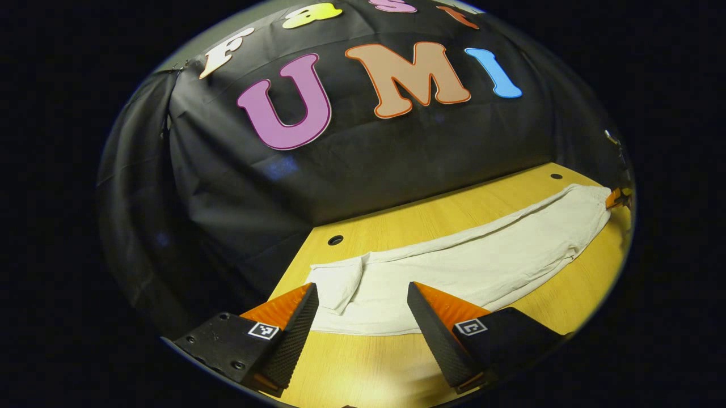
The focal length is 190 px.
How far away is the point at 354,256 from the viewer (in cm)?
45.9

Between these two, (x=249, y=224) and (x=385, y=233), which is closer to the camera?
(x=385, y=233)

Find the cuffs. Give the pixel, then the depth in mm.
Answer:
(334, 283), 354 mm

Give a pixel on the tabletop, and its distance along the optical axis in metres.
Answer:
[425, 219], 0.499 metres

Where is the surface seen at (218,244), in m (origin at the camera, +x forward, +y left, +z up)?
(0.574, 0.603, -0.177)

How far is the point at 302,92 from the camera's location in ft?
1.262

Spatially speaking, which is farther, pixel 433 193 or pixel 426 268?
pixel 433 193

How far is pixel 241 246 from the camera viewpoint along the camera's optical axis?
617 mm

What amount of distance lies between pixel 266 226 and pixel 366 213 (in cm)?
39.6

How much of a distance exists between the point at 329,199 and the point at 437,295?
0.542 m

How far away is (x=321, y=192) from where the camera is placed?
59.5cm

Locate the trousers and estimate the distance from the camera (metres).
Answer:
[454,266], 0.285 metres

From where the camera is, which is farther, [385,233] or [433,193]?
[433,193]

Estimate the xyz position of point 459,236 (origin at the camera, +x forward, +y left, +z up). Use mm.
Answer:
(342, -208, -69)

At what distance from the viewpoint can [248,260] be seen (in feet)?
2.106

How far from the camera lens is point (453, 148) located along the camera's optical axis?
18.92 inches

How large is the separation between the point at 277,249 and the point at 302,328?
0.680 m

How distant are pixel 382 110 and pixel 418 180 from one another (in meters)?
0.269

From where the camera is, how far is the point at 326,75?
362 millimetres

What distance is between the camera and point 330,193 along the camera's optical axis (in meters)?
0.596
